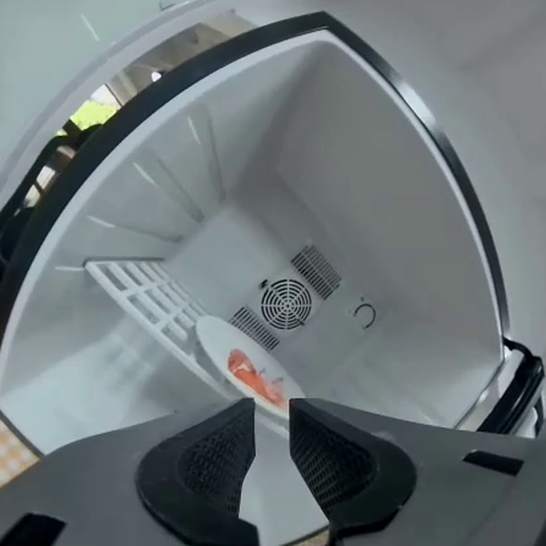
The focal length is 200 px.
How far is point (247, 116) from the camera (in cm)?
11.9
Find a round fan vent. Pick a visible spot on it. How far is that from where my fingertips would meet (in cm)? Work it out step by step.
Where the fingertips would meet: pixel (282, 392), depth ≈ 11.0 cm
Round fan vent: pixel (286, 301), depth ≈ 31.1 cm
Ahead = object depth - fingertip depth = 31.1 - 11.0 = 20.1 cm
Right of the fingertips ≈ 2.0 cm
Down from the fingertips ≈ -5.0 cm
Total distance = √(ahead² + right² + down²) = √(20.1² + 2.0² + (-5.0)²) = 20.8 cm
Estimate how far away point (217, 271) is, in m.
0.292
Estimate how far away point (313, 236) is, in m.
0.305
